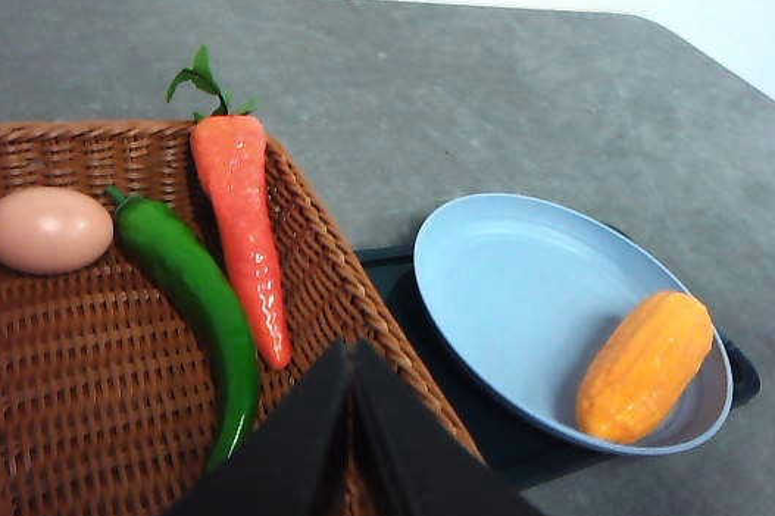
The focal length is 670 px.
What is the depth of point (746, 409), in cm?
43.0
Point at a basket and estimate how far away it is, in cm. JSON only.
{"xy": [47, 413], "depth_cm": 28.4}
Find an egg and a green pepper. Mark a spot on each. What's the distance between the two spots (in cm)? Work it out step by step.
Egg: pixel (37, 230), depth: about 31.9 cm
Green pepper: pixel (158, 241), depth: about 34.1 cm
Offset in the image plane: about 5.1 cm
Depth offset = 34.1 - 31.9 = 2.2 cm
Straight-line distance = sqrt(offset in the image plane^2 + depth offset^2) = sqrt(5.1^2 + 2.2^2) = 5.6 cm
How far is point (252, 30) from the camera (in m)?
0.654
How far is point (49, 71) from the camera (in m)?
0.501
